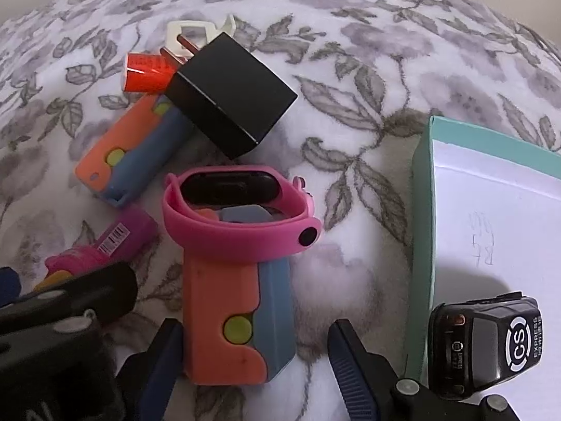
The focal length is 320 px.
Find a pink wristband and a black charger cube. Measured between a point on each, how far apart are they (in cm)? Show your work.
Pink wristband: pixel (217, 185), depth: about 13.3 cm
Black charger cube: pixel (223, 89), depth: about 12.9 cm
Difference in the image plane: about 4.3 cm
Depth difference = 13.3 - 12.9 = 0.4 cm
Distance = sqrt(difference in the image plane^2 + depth difference^2) = sqrt(4.3^2 + 0.4^2) = 4.3 cm
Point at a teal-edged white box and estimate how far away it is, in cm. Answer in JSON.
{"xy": [506, 215], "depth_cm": 12.6}
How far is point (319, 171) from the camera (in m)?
0.15
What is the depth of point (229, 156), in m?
0.15
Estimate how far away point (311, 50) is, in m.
0.18
